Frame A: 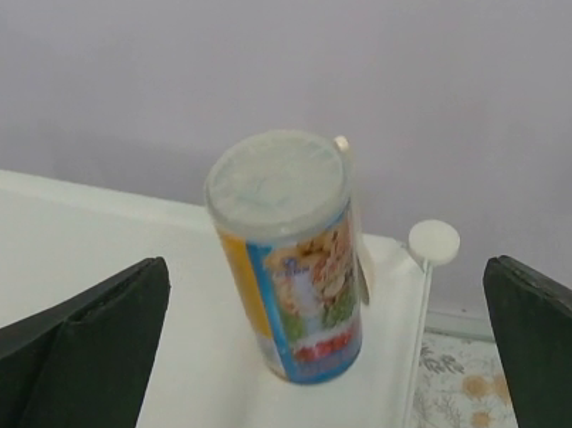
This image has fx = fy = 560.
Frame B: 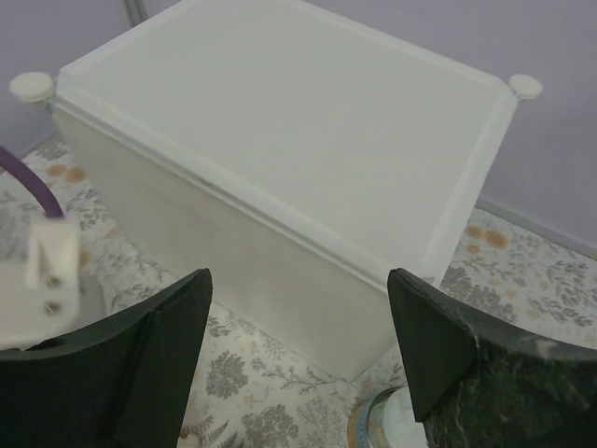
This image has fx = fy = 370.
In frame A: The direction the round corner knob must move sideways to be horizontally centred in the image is left.
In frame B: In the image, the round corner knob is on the left.
